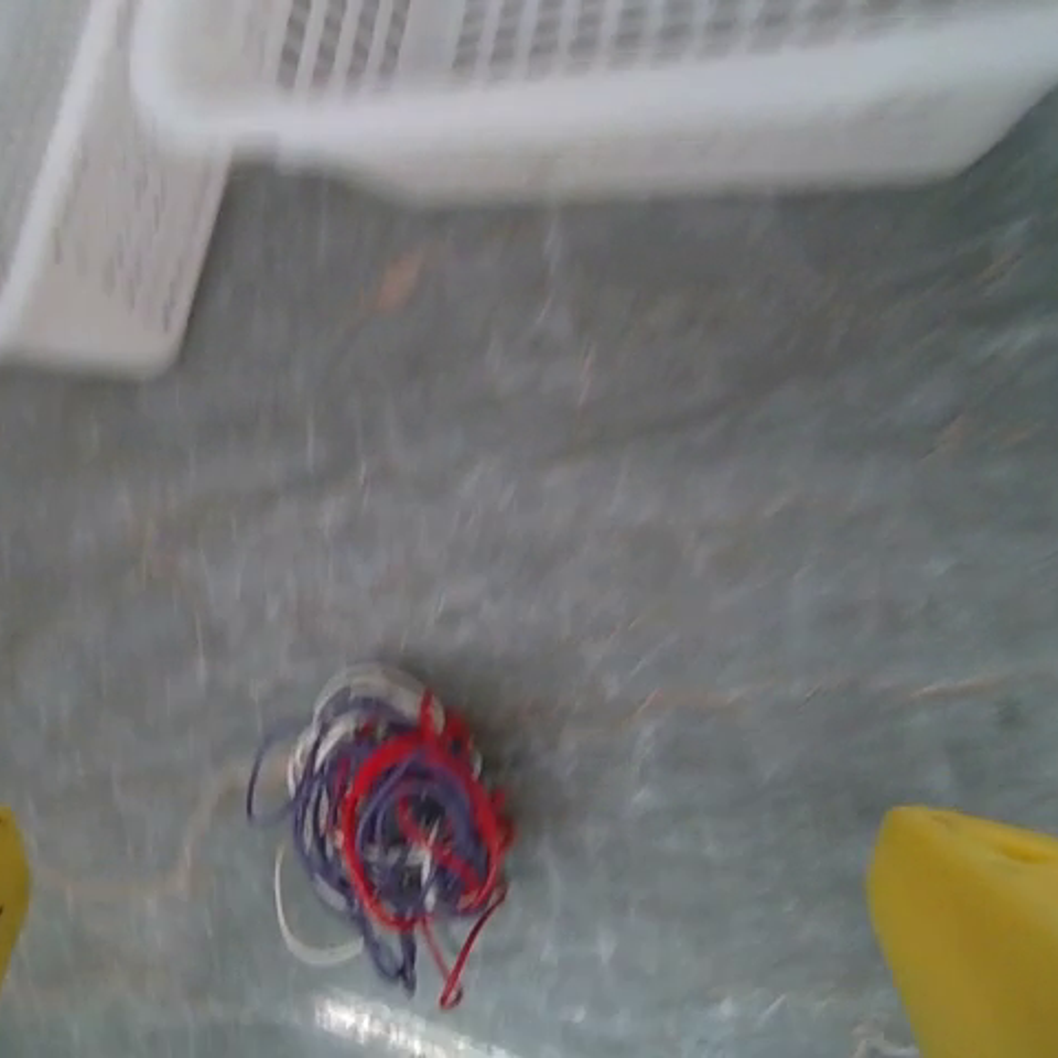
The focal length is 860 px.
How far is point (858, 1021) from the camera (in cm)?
22.1
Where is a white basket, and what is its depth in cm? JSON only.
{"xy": [430, 98], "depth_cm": 20.1}
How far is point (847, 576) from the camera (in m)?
0.241
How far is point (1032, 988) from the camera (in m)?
0.069
